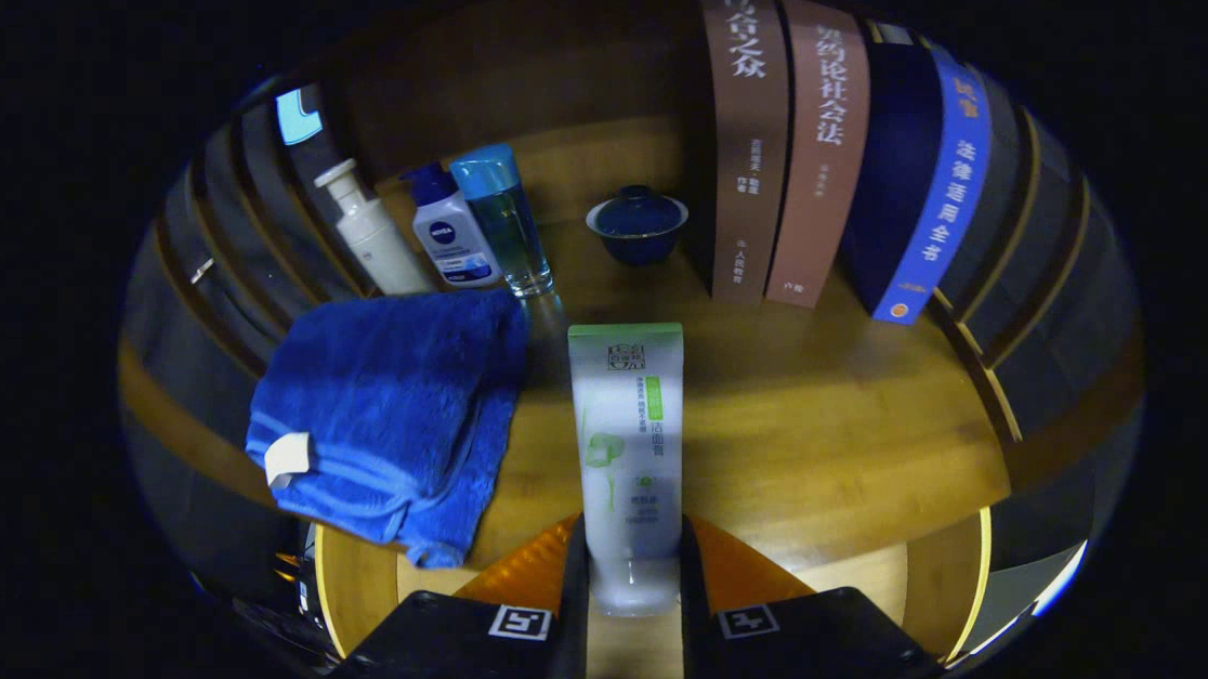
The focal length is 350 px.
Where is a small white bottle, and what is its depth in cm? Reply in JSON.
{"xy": [366, 225], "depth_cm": 18.3}
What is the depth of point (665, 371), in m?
0.114
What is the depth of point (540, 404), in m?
0.207
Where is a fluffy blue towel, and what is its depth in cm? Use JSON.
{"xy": [391, 379], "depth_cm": 15.0}
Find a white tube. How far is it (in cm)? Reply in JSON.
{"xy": [626, 355], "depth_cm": 11.3}
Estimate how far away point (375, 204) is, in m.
0.180
